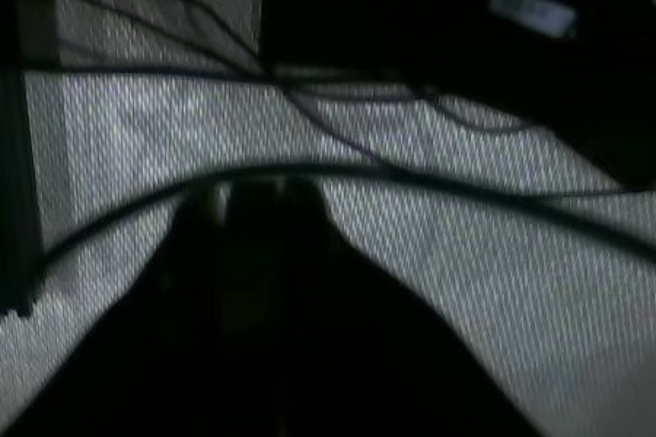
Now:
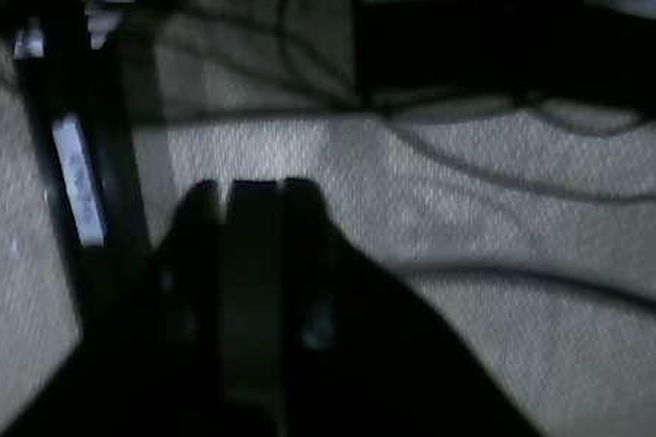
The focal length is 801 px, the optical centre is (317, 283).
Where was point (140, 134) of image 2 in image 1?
[32, 77]
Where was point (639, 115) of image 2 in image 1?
[525, 120]
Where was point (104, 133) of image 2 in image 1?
out of view
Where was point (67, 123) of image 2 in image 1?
out of view
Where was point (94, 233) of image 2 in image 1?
out of view
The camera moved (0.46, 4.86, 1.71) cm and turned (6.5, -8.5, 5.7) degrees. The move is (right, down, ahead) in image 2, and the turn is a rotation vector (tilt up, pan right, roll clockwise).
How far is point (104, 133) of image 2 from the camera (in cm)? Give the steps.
Same point in image 1: out of view, so can't triangulate
Estimated depth ≈ 62.7 cm
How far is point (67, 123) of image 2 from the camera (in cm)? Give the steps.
Same point in image 1: out of view, so can't triangulate
Estimated depth ≈ 62.4 cm
